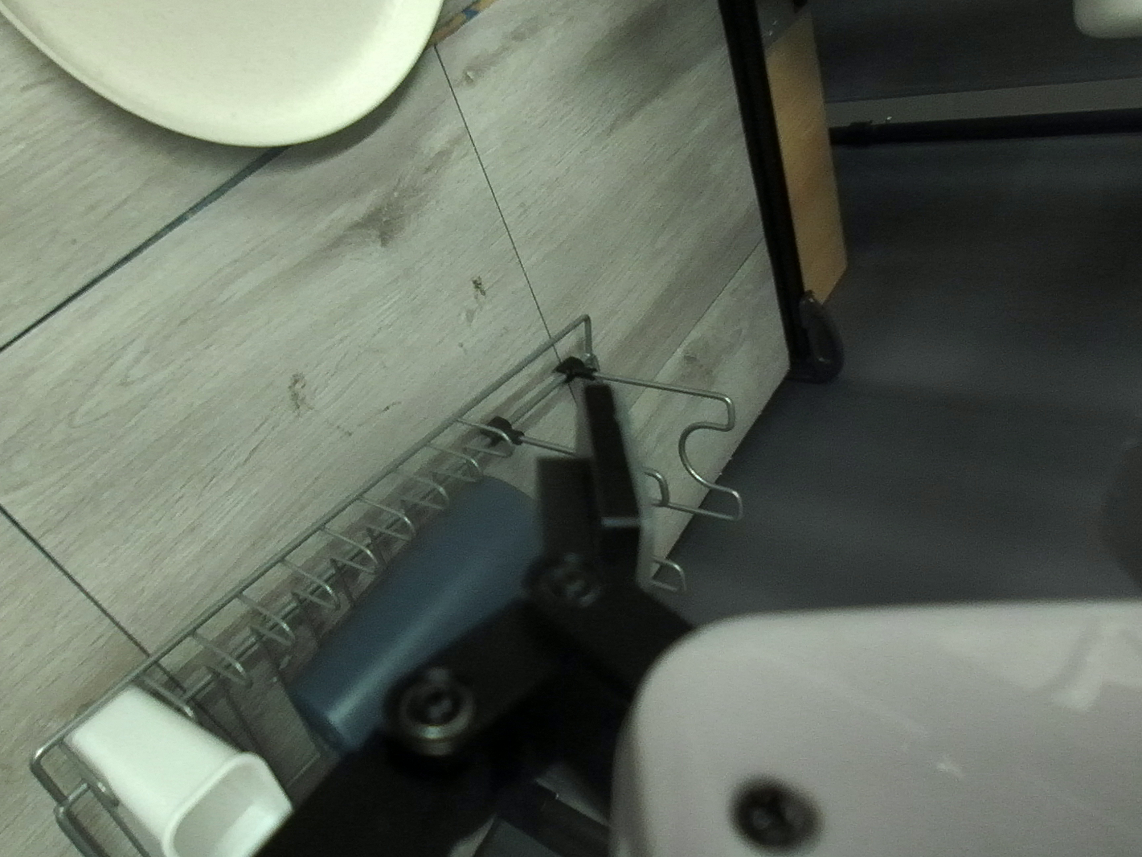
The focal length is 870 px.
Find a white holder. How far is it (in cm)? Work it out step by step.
Position in the image: (199, 795)
Edge pixels: (124, 818), (227, 744)
Span in pixels = sqrt((227 - 124)^2 + (818 - 744)^2) = 127 px
Physical span ≈ 4.5 cm
Distance = focal length * physical span / span in pixels = 870 * 4.5 / 127 = 30.8 cm
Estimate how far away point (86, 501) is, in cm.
36.4
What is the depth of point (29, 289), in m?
0.333
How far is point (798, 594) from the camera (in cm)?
73.1
